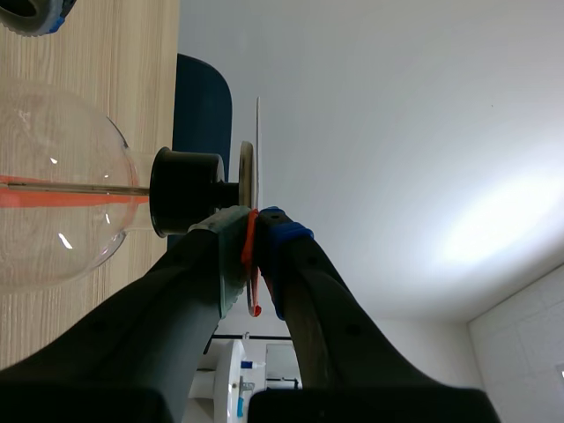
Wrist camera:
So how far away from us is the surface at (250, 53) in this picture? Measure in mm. Approximately 957 mm
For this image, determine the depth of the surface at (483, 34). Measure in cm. Approximately 90 cm
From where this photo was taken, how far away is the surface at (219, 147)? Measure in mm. Approximately 650 mm
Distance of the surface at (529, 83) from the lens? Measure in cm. Approximately 100 cm
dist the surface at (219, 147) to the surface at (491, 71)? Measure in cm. Approximately 83 cm
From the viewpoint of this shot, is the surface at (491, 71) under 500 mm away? No
